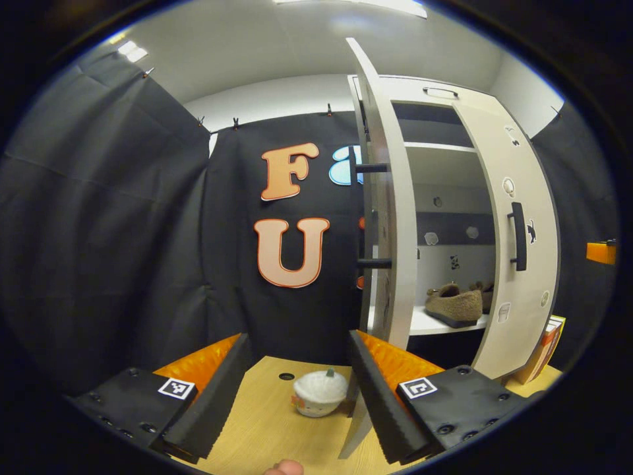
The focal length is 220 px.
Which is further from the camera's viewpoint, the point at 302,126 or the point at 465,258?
the point at 302,126

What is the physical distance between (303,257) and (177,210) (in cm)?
55.6

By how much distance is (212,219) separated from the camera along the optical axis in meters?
0.82

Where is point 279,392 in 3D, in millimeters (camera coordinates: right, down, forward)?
(-111, 599, 527)

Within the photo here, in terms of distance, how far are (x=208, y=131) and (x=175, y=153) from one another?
0.37 m

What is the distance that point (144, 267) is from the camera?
1.676 feet

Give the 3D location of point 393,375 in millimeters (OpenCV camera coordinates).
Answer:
(41, 78, 79)

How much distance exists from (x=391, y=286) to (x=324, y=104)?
1.25m

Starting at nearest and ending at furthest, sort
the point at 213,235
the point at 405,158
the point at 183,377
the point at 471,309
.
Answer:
the point at 183,377
the point at 405,158
the point at 471,309
the point at 213,235

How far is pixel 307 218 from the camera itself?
0.87 meters

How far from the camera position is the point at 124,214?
43.9 cm

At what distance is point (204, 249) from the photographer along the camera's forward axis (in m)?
0.78

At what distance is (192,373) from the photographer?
7.2 centimetres

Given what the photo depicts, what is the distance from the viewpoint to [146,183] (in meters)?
0.52

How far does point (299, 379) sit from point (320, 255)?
536 mm

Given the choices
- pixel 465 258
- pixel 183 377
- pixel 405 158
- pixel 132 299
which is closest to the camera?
pixel 183 377

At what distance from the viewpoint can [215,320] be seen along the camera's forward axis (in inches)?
30.17

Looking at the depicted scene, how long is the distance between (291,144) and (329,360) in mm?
1161

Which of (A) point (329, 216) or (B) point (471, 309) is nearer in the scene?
(B) point (471, 309)

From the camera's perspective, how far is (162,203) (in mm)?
598

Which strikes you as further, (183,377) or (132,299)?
(132,299)

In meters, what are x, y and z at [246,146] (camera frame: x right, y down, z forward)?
(-0.345, -0.525, 0.934)

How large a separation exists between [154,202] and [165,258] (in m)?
0.23
